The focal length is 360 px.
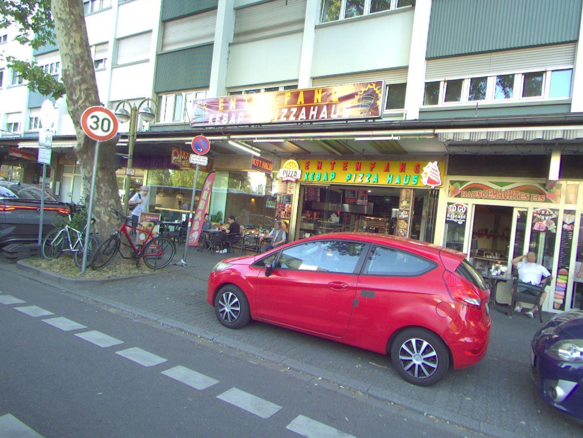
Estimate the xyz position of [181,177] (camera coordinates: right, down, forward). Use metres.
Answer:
(-5.55, -2.02, 18.48)

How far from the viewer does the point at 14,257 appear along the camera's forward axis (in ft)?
24.6

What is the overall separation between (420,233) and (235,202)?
22.6ft

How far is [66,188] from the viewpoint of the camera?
19.0 m

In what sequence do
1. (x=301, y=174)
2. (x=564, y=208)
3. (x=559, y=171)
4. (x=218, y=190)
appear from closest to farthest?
1. (x=559, y=171)
2. (x=564, y=208)
3. (x=301, y=174)
4. (x=218, y=190)

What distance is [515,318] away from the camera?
6.88 m

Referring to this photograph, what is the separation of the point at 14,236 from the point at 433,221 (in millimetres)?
9883

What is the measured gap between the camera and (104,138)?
6.69m

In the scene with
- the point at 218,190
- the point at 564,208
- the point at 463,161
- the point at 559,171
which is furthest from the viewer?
the point at 218,190

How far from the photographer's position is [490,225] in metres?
12.9

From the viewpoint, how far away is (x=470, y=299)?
3592mm

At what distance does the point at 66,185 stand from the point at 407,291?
19901mm

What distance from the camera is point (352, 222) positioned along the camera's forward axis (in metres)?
16.2

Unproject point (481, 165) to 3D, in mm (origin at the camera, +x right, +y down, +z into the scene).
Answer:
(4620, -1246, 8584)

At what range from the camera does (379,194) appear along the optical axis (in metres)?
15.7

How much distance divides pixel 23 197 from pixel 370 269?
8.38 meters

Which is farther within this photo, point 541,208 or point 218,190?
point 218,190

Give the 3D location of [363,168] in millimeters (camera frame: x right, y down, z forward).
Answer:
(2056, -1364, 10127)

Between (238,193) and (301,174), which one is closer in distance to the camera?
(301,174)

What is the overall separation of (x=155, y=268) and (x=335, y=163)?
566 cm

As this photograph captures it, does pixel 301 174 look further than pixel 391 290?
Yes

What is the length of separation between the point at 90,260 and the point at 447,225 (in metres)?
8.12

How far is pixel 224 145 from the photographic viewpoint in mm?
11728
